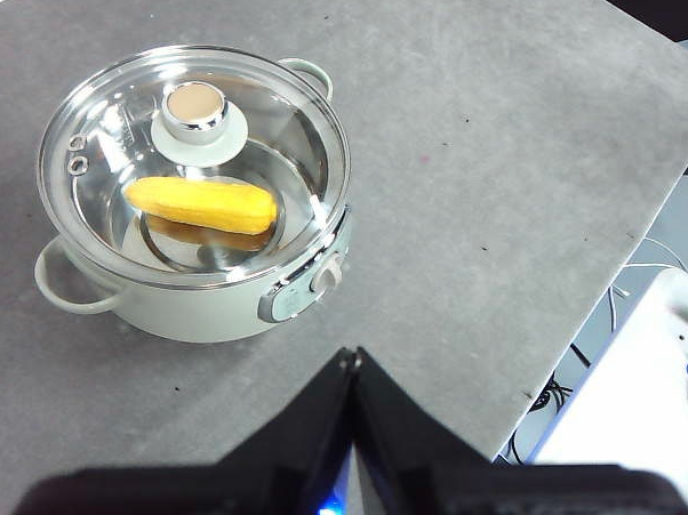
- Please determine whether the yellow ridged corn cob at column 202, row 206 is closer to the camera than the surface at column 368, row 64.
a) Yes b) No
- a
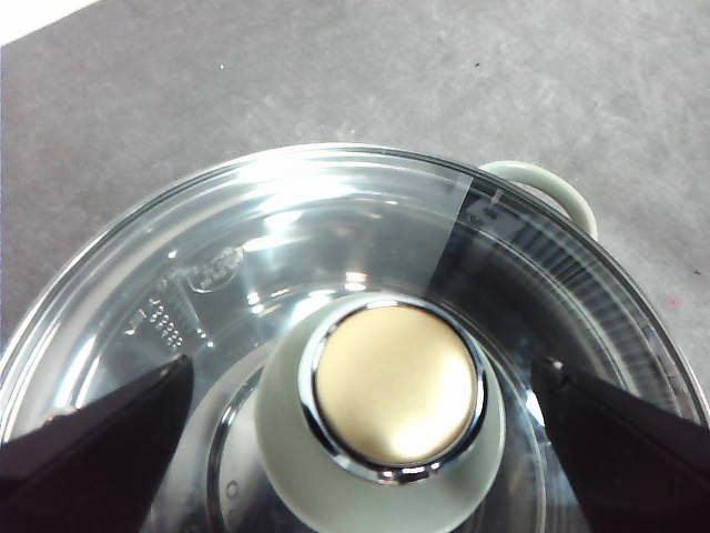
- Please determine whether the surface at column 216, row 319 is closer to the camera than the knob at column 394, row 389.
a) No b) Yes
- a
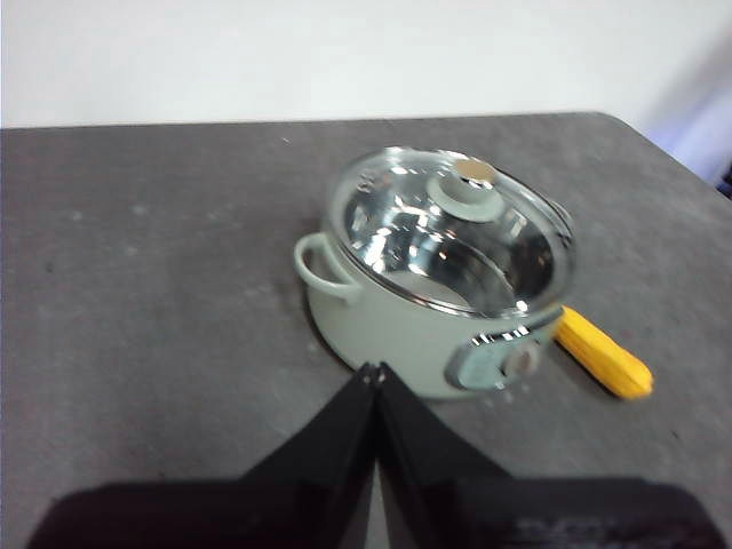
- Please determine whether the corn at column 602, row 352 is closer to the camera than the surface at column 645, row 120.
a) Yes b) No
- a
